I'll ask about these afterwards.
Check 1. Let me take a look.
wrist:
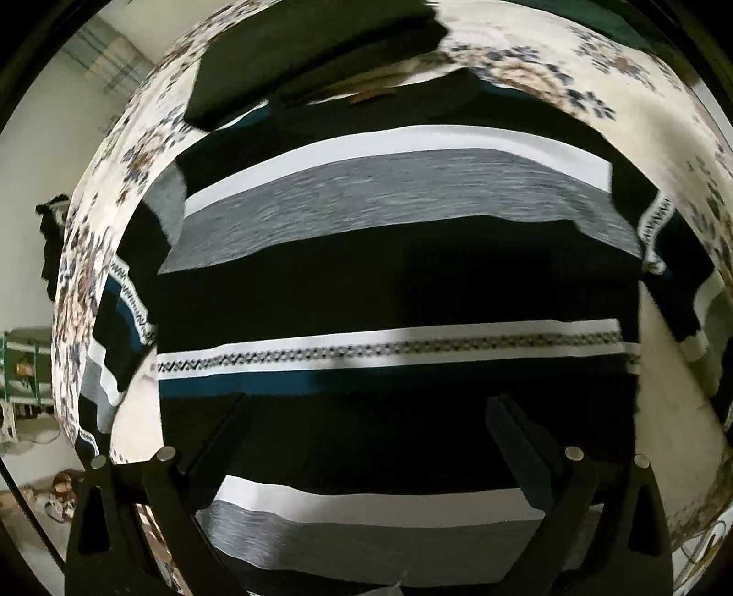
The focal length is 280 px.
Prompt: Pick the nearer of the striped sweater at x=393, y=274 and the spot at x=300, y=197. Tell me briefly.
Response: Should be the striped sweater at x=393, y=274.

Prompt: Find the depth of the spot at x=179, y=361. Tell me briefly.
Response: 0.194 meters from the camera.

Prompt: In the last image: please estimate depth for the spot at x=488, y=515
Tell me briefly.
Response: 0.136 meters from the camera.

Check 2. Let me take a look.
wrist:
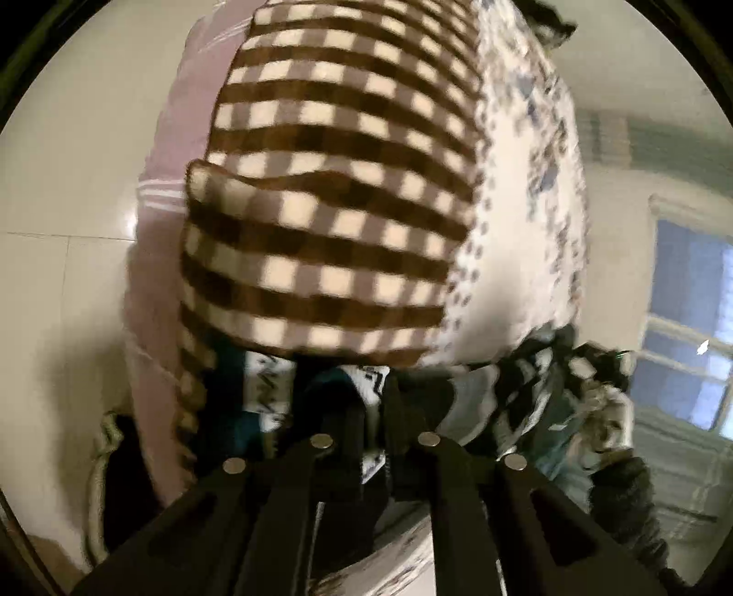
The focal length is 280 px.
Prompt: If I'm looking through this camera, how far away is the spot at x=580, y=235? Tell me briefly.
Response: 0.795 meters.

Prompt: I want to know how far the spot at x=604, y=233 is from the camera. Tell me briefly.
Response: Maybe 1.311 meters.

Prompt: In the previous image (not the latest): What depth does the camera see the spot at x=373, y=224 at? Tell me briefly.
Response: 0.181 meters or so.

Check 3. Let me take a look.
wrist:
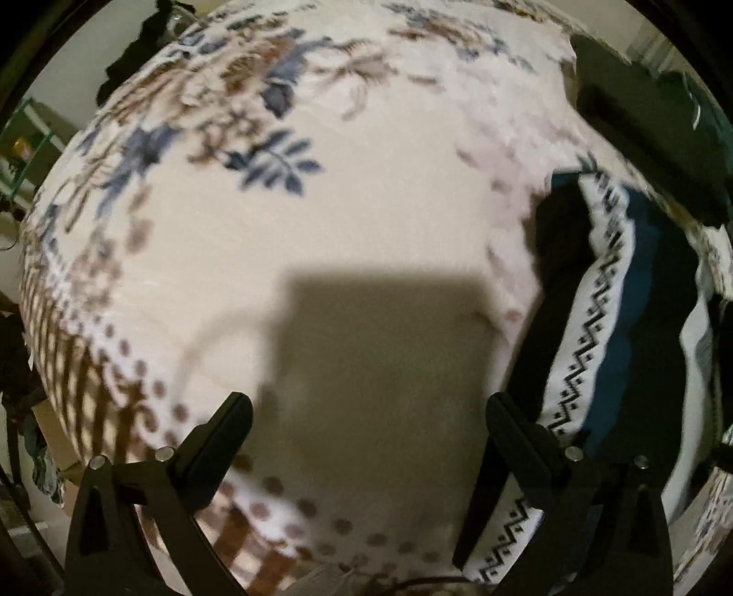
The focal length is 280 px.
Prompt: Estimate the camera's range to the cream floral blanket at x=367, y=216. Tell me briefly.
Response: 0.141 meters.

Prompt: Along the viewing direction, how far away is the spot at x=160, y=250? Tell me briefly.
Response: Close to 0.129 meters.

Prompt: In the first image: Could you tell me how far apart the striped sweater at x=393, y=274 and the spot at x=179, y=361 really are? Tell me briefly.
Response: Somewhere around 0.187 meters.

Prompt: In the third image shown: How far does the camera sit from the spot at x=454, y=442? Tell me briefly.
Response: Around 0.119 meters.

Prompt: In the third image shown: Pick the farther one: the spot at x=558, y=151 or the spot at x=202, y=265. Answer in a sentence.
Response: The spot at x=558, y=151 is further.

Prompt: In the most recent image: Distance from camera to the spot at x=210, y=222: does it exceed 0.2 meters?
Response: No

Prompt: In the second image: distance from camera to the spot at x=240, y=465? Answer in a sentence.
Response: Its depth is about 0.063 meters.

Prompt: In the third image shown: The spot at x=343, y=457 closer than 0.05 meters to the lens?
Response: No

